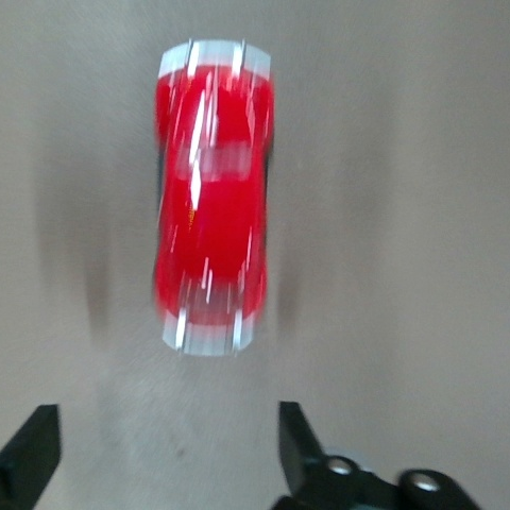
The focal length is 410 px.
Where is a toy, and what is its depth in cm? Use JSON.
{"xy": [216, 89], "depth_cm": 13.3}
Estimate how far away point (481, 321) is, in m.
0.185
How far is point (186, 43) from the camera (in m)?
0.166
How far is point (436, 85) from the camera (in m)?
0.168
